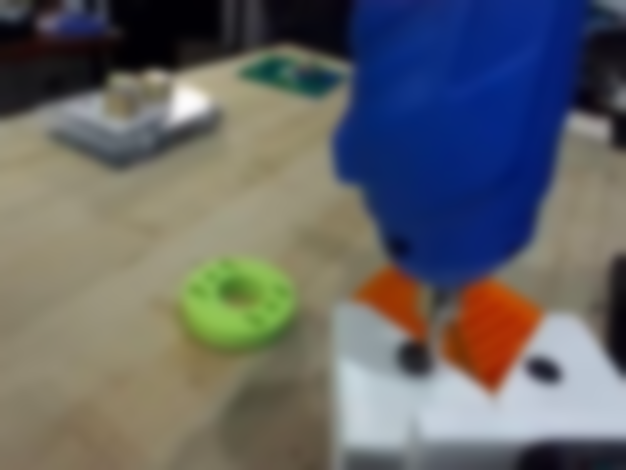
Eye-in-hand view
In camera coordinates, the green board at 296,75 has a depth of 881 millimetres.
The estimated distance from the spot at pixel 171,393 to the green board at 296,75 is 700 millimetres.
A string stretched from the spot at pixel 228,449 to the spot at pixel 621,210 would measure 595 millimetres.
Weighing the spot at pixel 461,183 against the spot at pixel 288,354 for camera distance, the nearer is the spot at pixel 461,183.
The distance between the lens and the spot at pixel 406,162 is 114 millimetres.
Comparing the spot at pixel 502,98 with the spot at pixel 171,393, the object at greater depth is the spot at pixel 171,393.
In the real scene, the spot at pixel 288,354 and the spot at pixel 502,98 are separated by 279 millimetres, point to point.
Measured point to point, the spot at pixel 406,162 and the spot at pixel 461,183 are 14 millimetres apart.
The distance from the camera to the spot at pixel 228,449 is 284 millimetres.
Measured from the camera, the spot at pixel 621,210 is 628 millimetres away.
